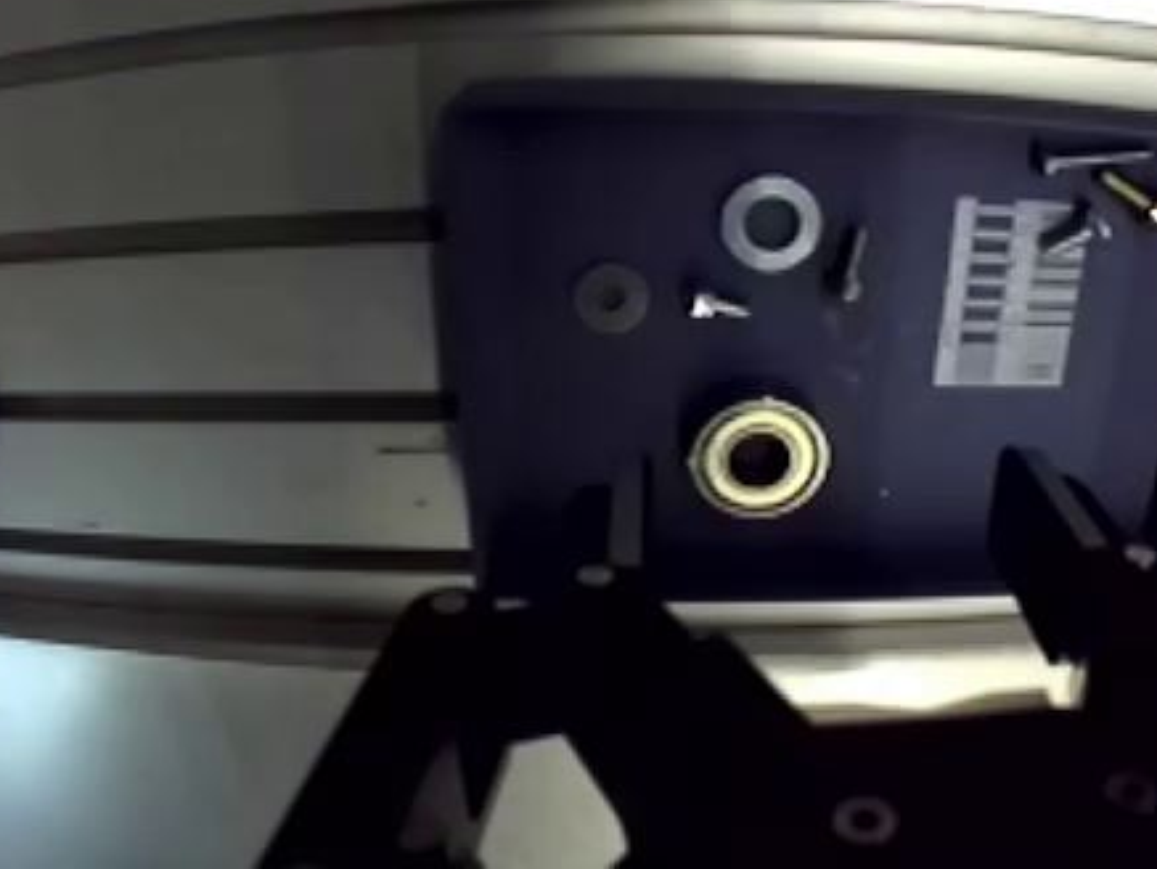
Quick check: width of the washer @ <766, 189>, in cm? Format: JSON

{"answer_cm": 2}

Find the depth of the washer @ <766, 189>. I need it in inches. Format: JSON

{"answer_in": 9}

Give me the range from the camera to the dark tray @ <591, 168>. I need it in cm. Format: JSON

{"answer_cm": 23}

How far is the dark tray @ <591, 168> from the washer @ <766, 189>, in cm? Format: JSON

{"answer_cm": 4}

